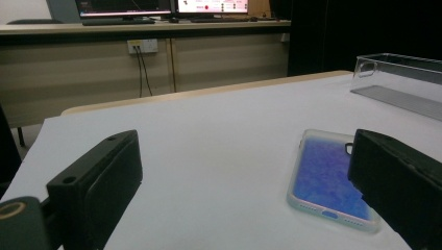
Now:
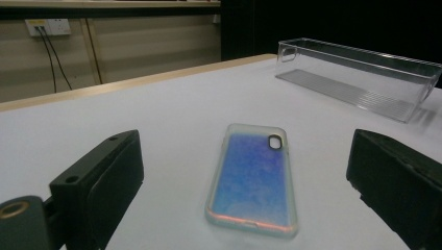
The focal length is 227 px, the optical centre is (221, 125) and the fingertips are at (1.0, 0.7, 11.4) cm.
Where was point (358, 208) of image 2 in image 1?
out of view
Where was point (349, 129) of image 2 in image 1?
[435, 143]
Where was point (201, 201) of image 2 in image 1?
[282, 189]
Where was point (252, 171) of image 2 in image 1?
[329, 171]
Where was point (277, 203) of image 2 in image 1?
[357, 201]
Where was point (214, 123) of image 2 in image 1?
[286, 129]
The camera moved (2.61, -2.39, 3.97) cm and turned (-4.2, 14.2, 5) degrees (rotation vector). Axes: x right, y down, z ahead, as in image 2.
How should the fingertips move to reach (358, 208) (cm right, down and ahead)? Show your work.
Same point in image 1: out of view, so can't triangulate
Estimated depth ≈ 20.1 cm
Right of the camera ≈ 12.2 cm
Down from the camera ≈ 7.5 cm
From the fingertips = (right, down, depth) - fingertips = (12.2, 7.5, 20.1) - (1.0, 0.7, 11.4) = (11.2, 6.8, 8.7) cm
Between the fingers? no
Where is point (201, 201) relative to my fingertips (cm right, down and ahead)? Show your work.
Same point in image 1: (282, 189)
Lens distortion: small
With the camera's turn undone = (282, 189) rotated by (4.2, -14.2, -5) degrees = (228, 166)
Disparity in y = 166 - 201 = -35 px
Pixels from centre = 166 - 125 = 41 px
Depth = (focal length × move down - pixels from centre × move ahead) / disparity = (227 × (-2.39) - 41 × 3.97) / (-35) = (-542.53 - 162.77) / (-35) = -705.3 / (-35) = 20.2 cm
Right of the camera = (x - centre x) × depth / focal length = (201 - 221) × 20.2 / 227 = -1.8 cm
Down from the camera = (y - centre y) × depth / focal length = (201 - 125) × 20.2 / 227 = 6.8 cm
From the fingertips = (right, down, depth) - fingertips = (-1.8, 6.8, 20.2) - (1.0, 0.7, 11.4) = (-2.8, 6.1, 8.8) cm
Between the fingers? no
